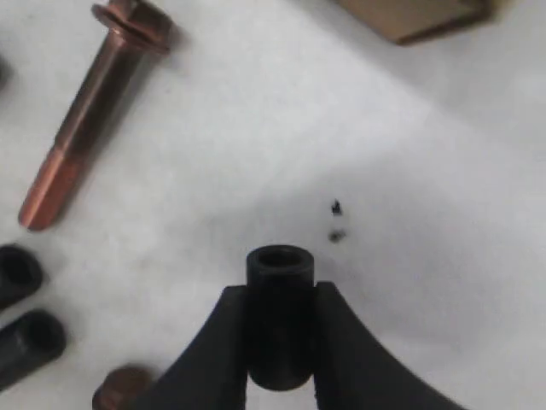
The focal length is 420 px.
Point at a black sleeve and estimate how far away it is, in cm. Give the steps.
Location: (281, 329)
Edges: (275, 390), (281, 245)
Size in the image = sqrt((281 - 275)**2 + (390 - 245)**2) = 145 px
Real size ~ 3.6 cm
Depth = focal length * real size / size in the image = 420 * 3.6 / 145 = 10.4 cm
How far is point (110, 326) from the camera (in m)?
0.138
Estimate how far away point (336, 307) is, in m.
0.099
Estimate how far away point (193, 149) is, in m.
0.120
